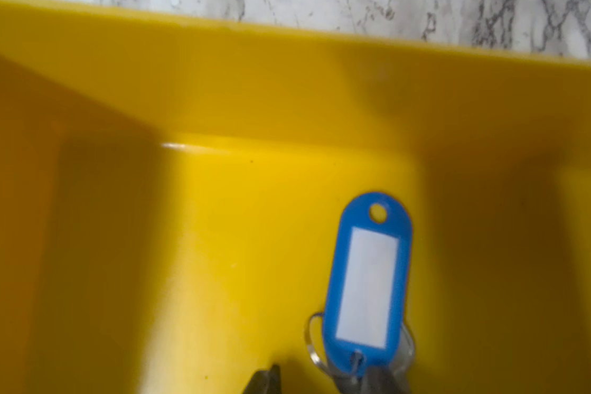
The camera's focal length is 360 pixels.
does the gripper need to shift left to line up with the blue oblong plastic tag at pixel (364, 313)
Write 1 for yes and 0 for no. 0
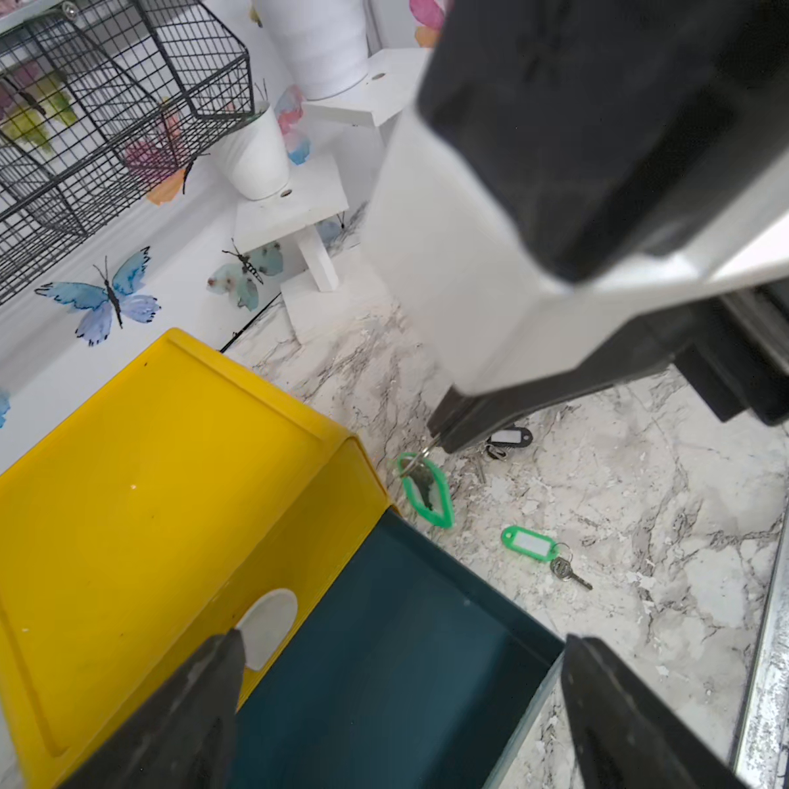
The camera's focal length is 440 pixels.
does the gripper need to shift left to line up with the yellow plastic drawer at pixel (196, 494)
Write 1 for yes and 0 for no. 1
